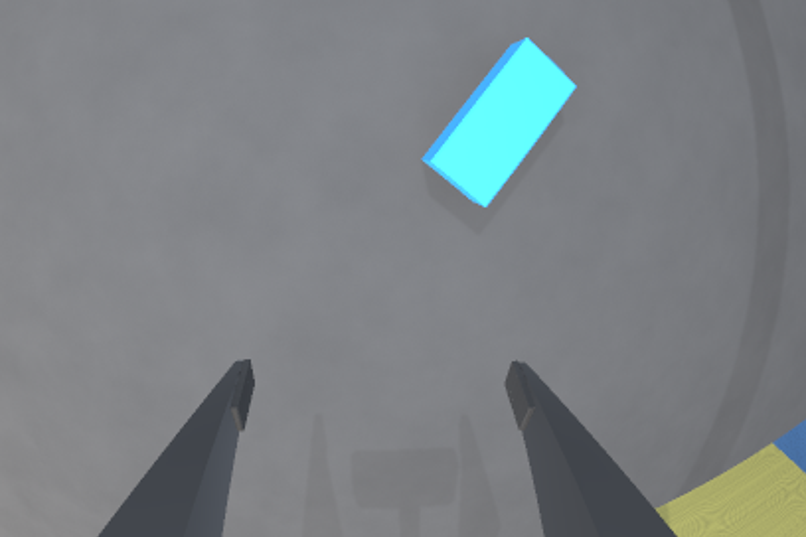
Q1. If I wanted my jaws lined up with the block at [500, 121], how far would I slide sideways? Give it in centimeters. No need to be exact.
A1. Estimate: 6 centimeters right.

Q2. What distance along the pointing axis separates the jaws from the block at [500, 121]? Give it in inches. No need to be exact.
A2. Around 4 inches forward.

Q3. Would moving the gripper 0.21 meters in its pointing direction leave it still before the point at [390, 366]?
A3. no

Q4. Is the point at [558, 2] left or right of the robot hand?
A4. Should be right.

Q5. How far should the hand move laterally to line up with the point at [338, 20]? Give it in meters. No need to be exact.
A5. Roughly 0.02 meters left.

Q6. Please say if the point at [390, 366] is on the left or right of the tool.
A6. Right for the point at [390, 366].

